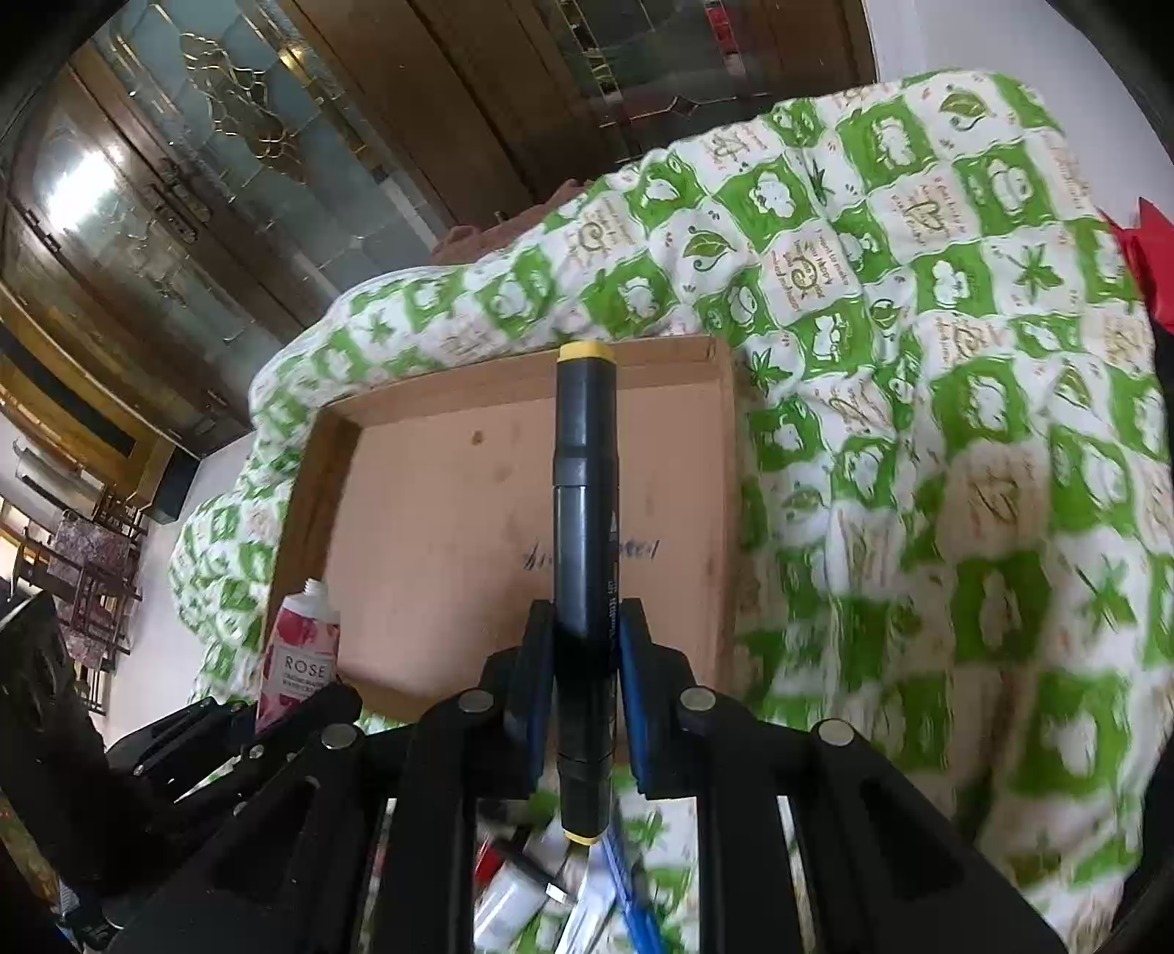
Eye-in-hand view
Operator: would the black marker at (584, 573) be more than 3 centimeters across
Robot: No
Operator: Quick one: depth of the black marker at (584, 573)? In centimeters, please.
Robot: 10.7 centimeters
